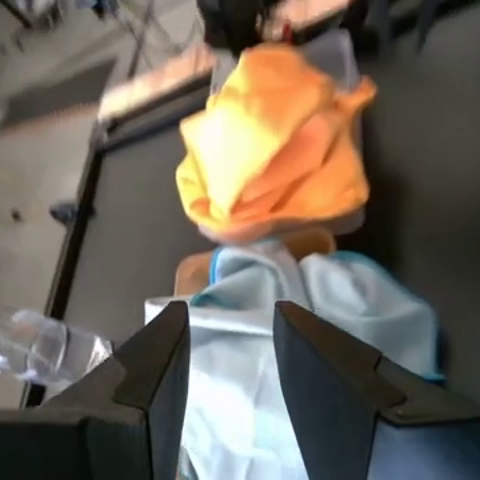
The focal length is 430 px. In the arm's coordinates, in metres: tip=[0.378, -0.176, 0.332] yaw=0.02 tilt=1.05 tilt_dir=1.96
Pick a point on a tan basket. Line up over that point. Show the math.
Tan basket: pixel (310, 240)
Going straight down, the gripper lands at: (425, 465)
Error right in the image ≈ -0.042 m
Error up in the image ≈ 0.194 m
Image right, in the arm's axes = (cos(yaw), sin(yaw)) = (cos(0.02), sin(0.02)) = (1.000, 0.020)
Image up, in the arm's axes = (-sin(yaw), cos(yaw)) = (-0.020, 1.000)
Move = error right × image right + error up × image up = -0.042 × (1.000, 0.020) + 0.194 × (-0.020, 1.000) = (-0.046, 0.193) m
Goal = tip + move = (0.378, -0.176) + (-0.046, 0.193) = (0.332, 0.017) m
Distance to move = √((-0.046)² + 0.193²) = 0.198 m
Already lined up (within 0.02 m)? 0.198 ≥ 0.02, so no
